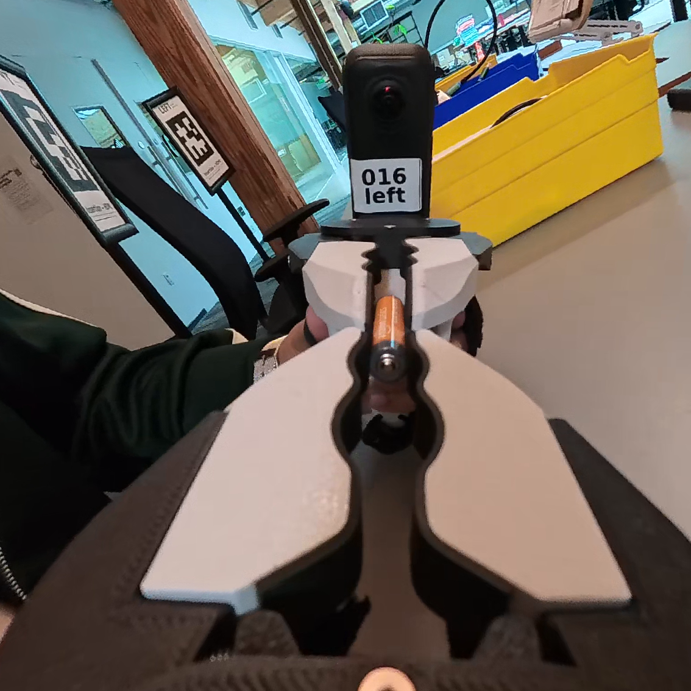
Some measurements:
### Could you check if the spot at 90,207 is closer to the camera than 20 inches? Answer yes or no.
no

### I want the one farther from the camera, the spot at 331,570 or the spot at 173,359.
spot at 173,359

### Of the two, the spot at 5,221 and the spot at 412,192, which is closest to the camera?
spot at 412,192

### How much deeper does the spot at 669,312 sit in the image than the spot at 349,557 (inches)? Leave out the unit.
7.6

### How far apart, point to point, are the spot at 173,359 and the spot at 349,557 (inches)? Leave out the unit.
12.6

